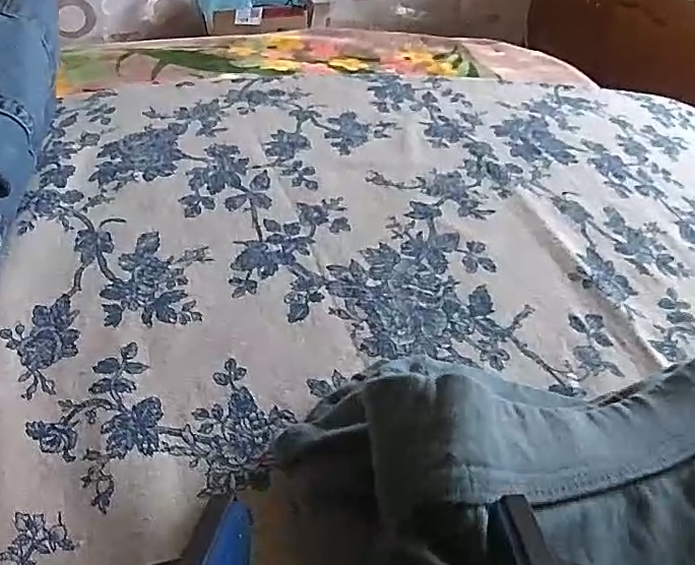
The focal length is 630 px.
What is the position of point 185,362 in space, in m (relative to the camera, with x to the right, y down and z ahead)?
(-0.052, 0.025, 0.199)

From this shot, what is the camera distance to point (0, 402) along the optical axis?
0.176 m

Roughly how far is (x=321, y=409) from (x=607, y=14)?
192.9cm

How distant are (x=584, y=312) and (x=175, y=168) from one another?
20.0 centimetres

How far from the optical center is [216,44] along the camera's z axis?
1.202 m

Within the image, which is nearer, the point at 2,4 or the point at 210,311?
the point at 210,311

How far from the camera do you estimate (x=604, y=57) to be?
5.733 feet

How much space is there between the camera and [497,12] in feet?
6.609

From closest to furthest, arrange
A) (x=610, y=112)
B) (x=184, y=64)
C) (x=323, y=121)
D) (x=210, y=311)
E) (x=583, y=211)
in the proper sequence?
(x=210, y=311), (x=583, y=211), (x=323, y=121), (x=610, y=112), (x=184, y=64)

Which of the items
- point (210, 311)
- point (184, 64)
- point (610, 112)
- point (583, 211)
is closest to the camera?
point (210, 311)

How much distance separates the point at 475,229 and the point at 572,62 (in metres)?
1.878

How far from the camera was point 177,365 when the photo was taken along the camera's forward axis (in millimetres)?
197

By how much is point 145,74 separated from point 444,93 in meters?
0.803

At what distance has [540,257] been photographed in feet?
0.866

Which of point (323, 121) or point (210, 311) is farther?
point (323, 121)

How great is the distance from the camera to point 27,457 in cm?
16.3

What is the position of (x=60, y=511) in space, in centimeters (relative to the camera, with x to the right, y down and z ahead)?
(-7.9, 6.0, 15.1)

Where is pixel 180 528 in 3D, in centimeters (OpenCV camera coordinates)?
(-4.4, 6.3, 15.1)

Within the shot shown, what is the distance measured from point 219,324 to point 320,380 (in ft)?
0.139

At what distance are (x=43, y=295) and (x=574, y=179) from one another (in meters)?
0.268

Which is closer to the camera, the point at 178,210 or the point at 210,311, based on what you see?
the point at 210,311

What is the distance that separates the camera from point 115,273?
232mm

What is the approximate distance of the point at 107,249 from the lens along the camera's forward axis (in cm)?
24.5
